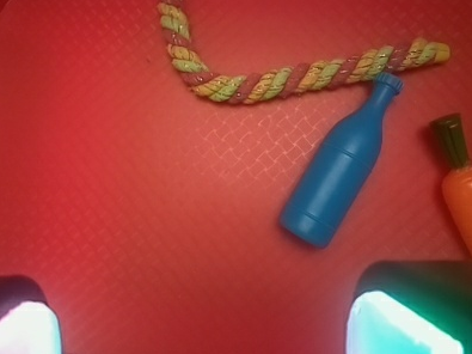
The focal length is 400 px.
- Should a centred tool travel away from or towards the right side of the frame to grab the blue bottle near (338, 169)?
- towards
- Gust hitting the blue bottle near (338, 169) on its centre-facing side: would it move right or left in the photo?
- right
